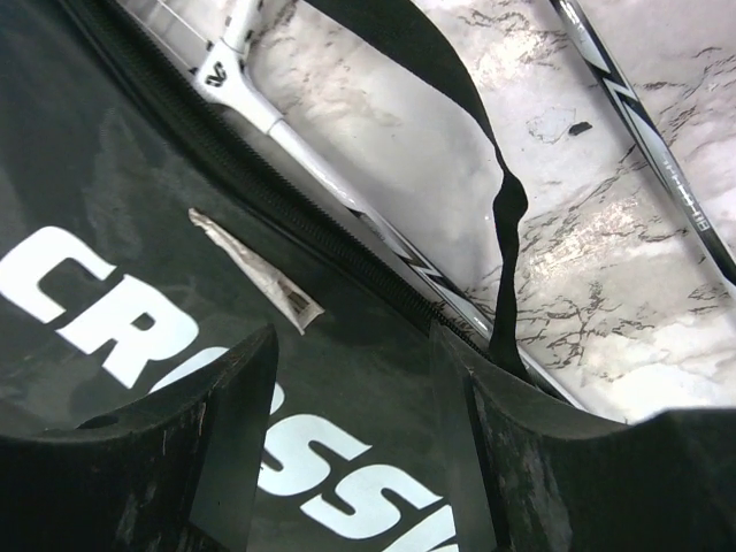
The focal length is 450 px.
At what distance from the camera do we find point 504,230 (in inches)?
6.41

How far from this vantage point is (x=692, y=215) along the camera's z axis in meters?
0.141

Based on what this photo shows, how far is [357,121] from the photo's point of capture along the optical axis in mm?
159

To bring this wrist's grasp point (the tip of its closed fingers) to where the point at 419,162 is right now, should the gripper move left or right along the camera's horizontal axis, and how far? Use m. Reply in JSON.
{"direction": "right", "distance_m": 0.023}

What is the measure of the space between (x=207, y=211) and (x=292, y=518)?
15.0 cm

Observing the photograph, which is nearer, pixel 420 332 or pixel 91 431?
pixel 91 431

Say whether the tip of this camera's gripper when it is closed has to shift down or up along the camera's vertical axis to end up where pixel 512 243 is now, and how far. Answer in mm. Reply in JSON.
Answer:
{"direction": "up", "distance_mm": 32}

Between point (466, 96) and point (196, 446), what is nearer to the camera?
point (196, 446)

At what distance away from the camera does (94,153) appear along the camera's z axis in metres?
0.166

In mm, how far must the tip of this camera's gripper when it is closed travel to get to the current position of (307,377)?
51

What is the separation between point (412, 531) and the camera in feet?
0.700

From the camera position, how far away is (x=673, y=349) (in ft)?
0.557

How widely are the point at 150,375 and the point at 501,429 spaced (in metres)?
0.177

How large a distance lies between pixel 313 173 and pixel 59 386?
16.4 cm

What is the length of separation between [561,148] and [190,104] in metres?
0.127

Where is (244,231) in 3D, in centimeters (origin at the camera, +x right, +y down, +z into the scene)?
(-4.7, -1.7, 16.9)

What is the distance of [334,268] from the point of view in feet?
0.555

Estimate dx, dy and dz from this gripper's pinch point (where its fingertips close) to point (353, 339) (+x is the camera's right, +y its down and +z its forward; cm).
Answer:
(-0.1, 0.5, 3.3)

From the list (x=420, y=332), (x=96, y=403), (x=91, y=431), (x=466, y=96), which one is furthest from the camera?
(x=96, y=403)

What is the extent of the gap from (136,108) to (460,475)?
15.5cm

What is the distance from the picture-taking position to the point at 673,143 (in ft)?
0.482

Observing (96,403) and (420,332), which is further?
(96,403)

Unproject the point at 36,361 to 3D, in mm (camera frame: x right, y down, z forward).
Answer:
(-155, 39, 206)

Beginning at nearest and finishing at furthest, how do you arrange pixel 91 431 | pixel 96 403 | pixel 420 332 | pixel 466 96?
pixel 91 431, pixel 466 96, pixel 420 332, pixel 96 403

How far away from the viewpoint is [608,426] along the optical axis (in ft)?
0.222

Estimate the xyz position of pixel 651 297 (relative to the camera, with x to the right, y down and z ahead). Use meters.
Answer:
(0.103, 0.007, 0.165)

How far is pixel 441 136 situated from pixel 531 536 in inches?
4.97
